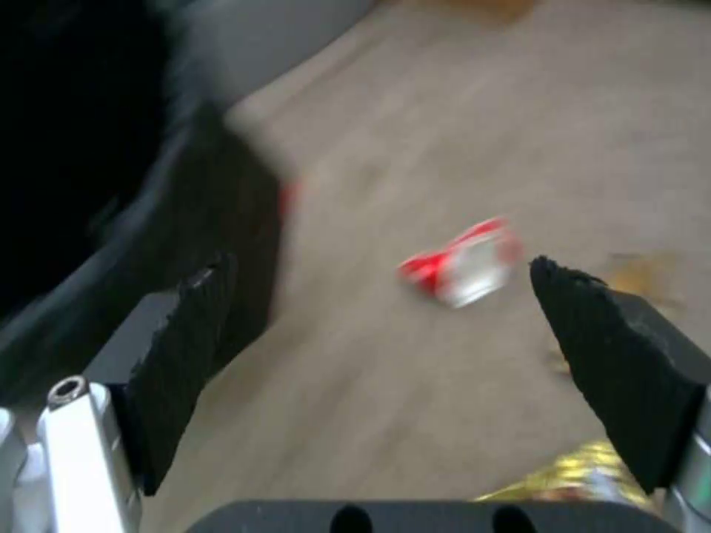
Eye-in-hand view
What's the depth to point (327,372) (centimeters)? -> 49.2 centimeters.
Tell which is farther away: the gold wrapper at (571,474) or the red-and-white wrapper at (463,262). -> The red-and-white wrapper.
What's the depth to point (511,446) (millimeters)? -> 419 millimeters.
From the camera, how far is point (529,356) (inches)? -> 18.7 inches.
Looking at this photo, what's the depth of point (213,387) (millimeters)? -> 499 millimeters.
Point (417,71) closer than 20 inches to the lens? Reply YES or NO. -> NO.
